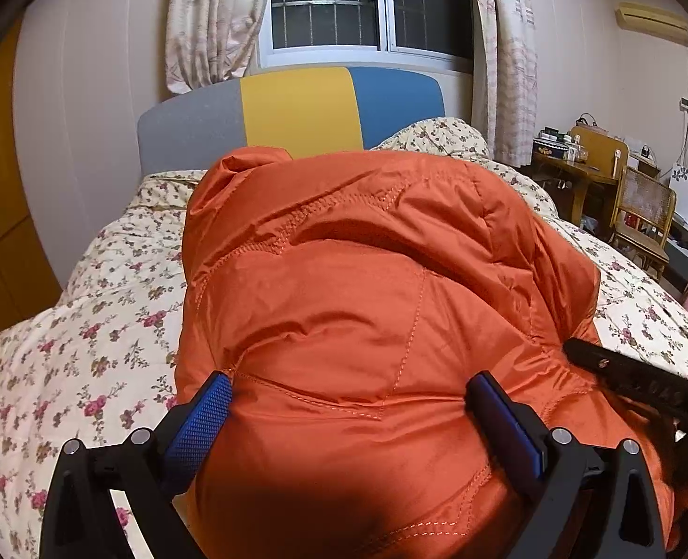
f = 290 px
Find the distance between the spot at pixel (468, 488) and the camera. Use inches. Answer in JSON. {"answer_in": 2.6}
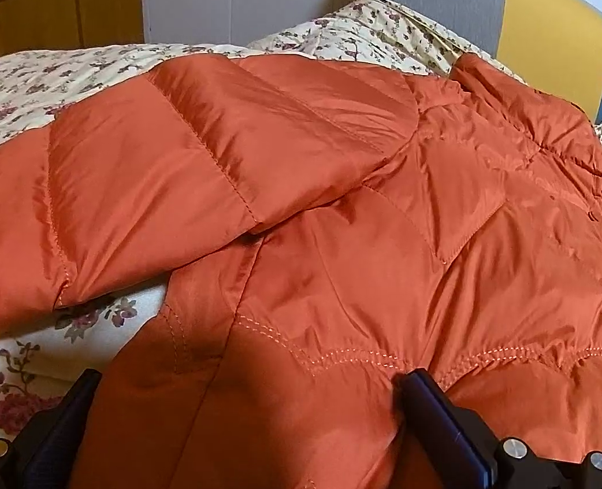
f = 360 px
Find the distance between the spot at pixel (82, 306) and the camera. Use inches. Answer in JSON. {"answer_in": 4.5}
